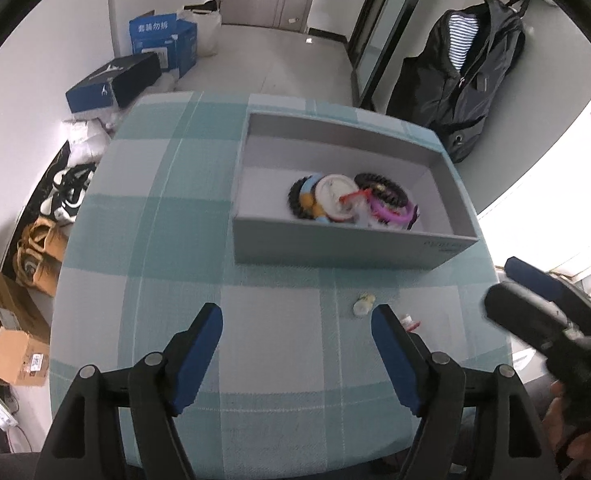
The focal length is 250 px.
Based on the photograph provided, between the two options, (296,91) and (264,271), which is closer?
(264,271)

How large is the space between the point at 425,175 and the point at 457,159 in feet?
1.20

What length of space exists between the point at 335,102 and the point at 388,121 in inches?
37.45

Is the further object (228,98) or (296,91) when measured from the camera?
(296,91)

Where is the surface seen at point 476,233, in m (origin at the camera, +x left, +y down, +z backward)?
(-0.143, -0.006, -0.160)

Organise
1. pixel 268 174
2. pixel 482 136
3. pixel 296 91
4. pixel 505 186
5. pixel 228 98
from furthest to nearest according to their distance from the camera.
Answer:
1. pixel 296 91
2. pixel 482 136
3. pixel 505 186
4. pixel 228 98
5. pixel 268 174

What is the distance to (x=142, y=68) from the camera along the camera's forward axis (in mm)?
647

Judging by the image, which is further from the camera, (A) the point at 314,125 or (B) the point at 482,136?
(B) the point at 482,136

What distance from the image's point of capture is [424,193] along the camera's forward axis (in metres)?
0.23

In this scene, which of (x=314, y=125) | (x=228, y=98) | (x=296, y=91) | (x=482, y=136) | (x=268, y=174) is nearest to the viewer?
(x=314, y=125)

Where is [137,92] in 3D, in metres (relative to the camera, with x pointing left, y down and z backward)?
(0.590, -0.560, -0.679)

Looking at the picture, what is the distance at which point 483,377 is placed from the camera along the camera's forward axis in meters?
0.06

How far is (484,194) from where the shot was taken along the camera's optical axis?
0.41m

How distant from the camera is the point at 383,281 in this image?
0.20m

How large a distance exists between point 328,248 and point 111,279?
160 millimetres

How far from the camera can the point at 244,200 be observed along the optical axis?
200mm

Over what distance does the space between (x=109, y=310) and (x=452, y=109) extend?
0.59m

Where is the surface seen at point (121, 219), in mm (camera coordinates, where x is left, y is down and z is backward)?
(143, -18, -171)

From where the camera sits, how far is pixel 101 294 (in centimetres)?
14.1

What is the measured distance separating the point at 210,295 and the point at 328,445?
13.6cm

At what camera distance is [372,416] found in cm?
14.3

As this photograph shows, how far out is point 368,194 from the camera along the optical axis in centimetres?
18.8

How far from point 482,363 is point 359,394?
0.463 ft
